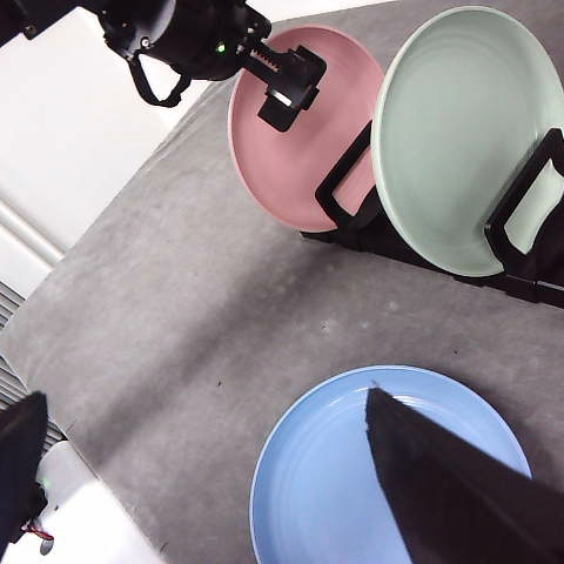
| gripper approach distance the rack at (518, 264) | 28.3 cm |
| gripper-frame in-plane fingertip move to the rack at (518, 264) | right: 24.1 cm and down: 6.6 cm |
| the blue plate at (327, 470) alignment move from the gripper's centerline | right: 9.5 cm and down: 22.2 cm |
